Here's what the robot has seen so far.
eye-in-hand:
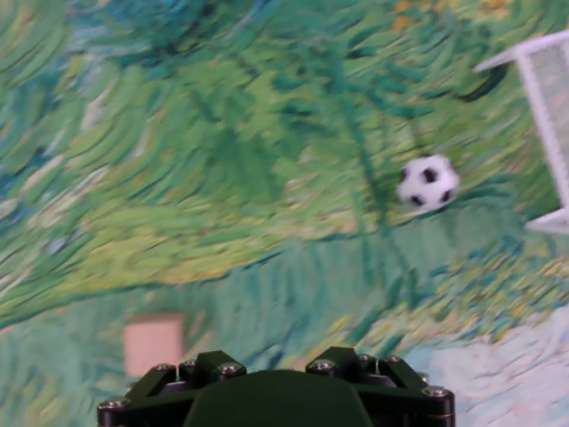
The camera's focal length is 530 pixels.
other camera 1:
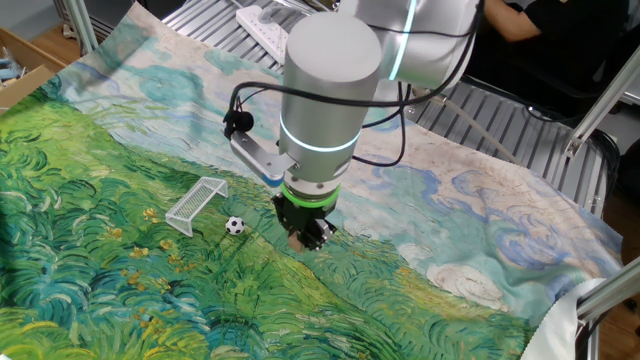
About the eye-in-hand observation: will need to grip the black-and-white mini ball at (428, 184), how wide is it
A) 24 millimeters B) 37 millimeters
B
